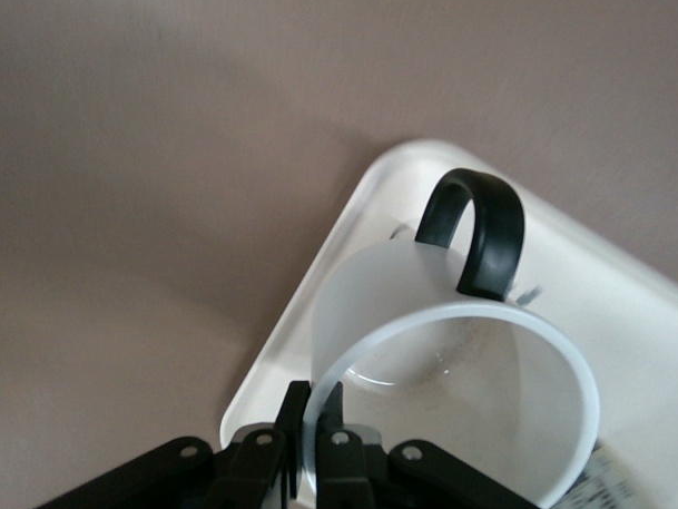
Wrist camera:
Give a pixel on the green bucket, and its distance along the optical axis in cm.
not in view
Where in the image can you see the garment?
not in this picture
17cm: is the handle farther than that from the camera? (Y/N)
N
